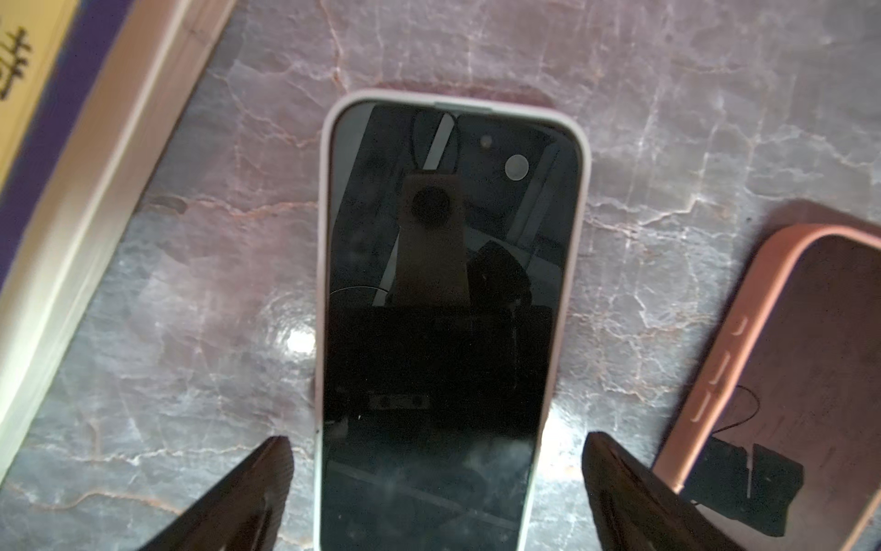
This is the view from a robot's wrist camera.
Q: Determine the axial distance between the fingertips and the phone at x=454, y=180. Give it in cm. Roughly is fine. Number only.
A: 3
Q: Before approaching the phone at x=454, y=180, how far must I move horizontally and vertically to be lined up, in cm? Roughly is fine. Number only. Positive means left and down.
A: (0, -7)
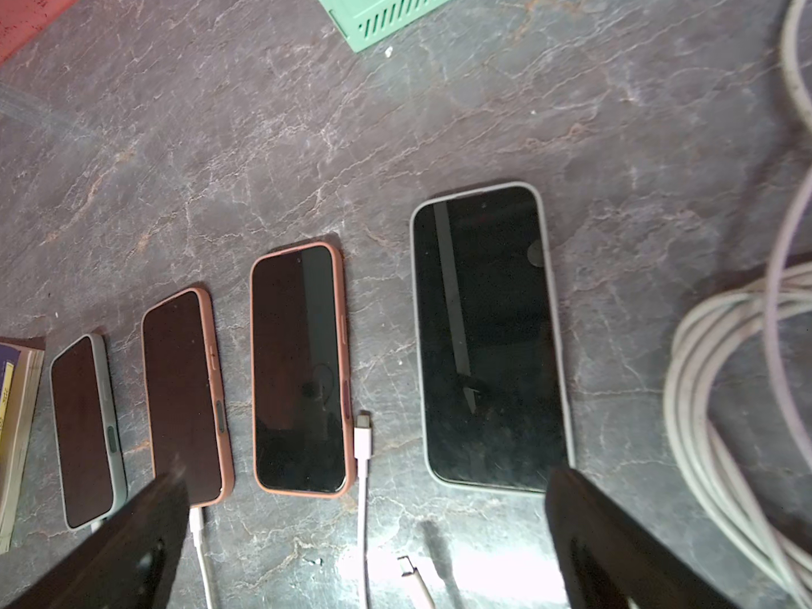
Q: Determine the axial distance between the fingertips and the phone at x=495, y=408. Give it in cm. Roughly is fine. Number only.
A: 9
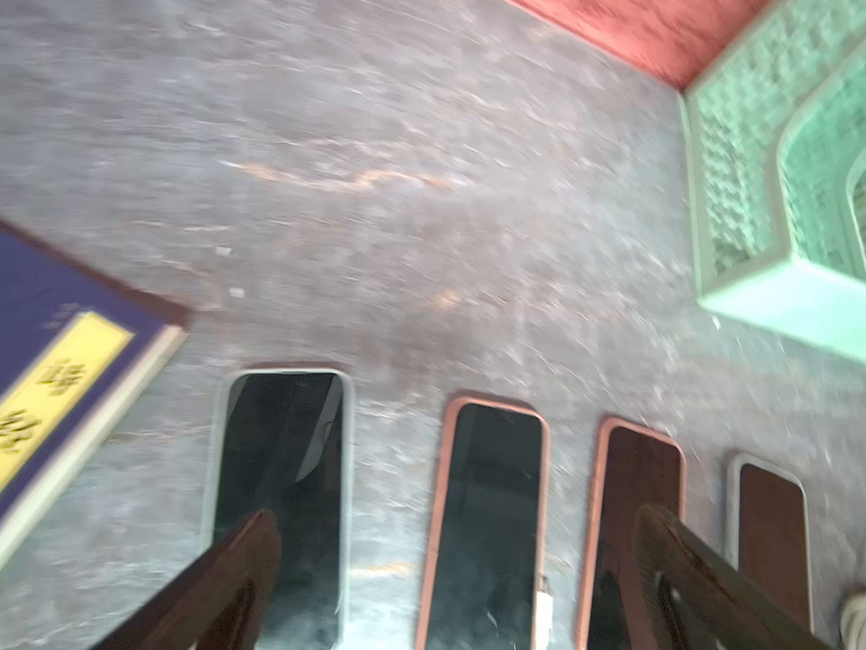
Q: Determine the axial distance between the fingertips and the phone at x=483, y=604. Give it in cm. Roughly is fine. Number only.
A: 7
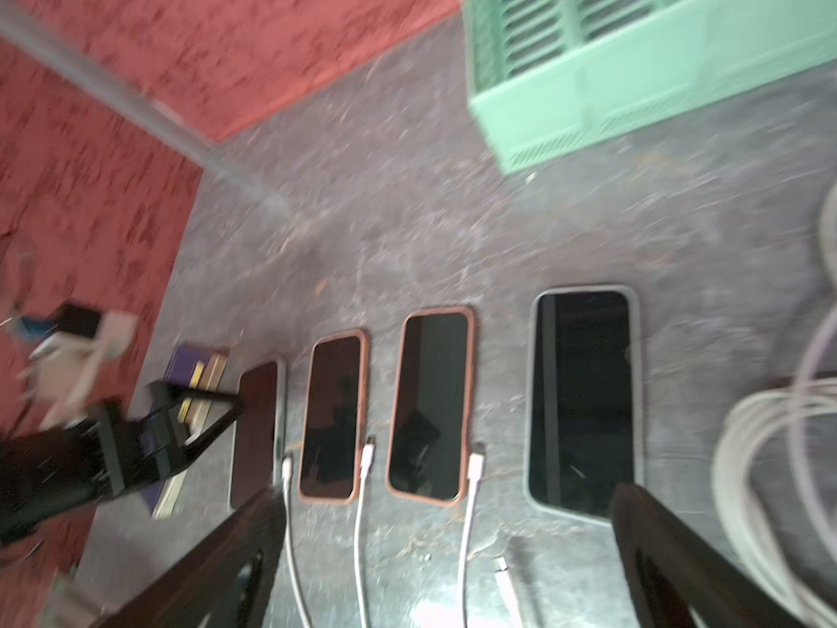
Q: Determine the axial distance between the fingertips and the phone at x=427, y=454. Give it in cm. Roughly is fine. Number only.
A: 15
